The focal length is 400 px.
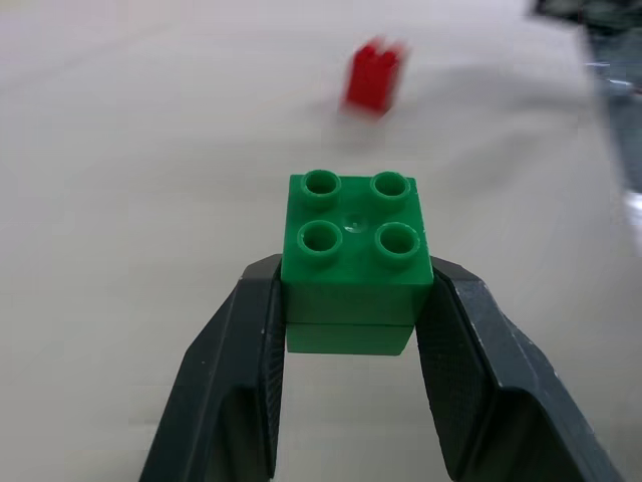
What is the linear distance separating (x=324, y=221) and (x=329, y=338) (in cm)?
3.2

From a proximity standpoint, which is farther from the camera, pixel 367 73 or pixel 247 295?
pixel 367 73

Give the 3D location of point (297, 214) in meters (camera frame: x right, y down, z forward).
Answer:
(-0.005, -0.006, 0.091)

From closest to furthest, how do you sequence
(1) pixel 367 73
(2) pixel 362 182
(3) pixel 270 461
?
(3) pixel 270 461 < (2) pixel 362 182 < (1) pixel 367 73

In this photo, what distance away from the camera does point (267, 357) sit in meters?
0.063

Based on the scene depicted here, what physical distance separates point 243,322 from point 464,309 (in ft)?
0.127

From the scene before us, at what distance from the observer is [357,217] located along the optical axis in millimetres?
89

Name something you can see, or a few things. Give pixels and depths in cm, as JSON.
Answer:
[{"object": "green cube", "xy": [354, 256], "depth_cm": 8.3}]

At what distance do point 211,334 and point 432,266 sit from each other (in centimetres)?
4.8

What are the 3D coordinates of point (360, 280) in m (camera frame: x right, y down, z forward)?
(0.008, 0.008, 0.079)

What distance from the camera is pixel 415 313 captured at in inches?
3.50

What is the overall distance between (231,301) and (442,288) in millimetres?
41

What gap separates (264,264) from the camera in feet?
0.292

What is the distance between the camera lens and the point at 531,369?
0.060 m

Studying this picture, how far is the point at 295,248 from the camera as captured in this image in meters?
0.086

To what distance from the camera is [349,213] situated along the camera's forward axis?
0.090 metres

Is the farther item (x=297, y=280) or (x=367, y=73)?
(x=367, y=73)

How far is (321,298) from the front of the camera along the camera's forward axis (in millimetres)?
84
